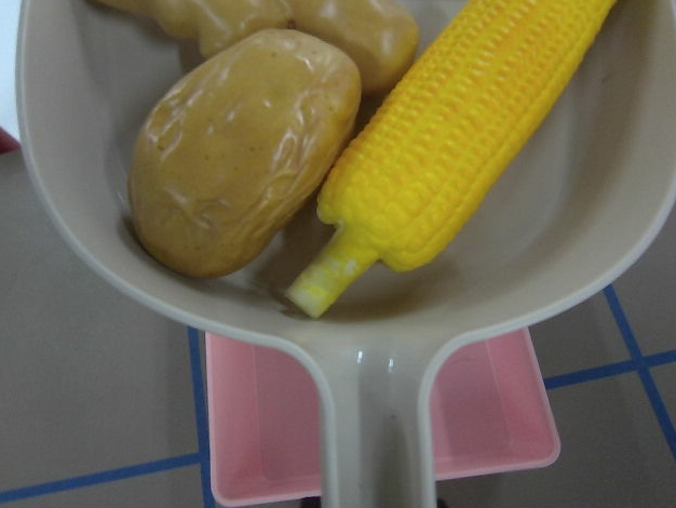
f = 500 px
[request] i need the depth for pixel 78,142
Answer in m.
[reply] I'd say 0.177 m.
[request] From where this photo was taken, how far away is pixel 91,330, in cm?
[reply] Around 51.8 cm.
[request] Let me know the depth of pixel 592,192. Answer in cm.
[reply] Roughly 18.6 cm from the viewpoint.
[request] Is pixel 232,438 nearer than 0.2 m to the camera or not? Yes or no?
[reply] No.
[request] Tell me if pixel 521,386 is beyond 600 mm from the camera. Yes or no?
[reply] No.
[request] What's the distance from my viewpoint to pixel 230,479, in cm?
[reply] It's roughly 37.5 cm from the lens.
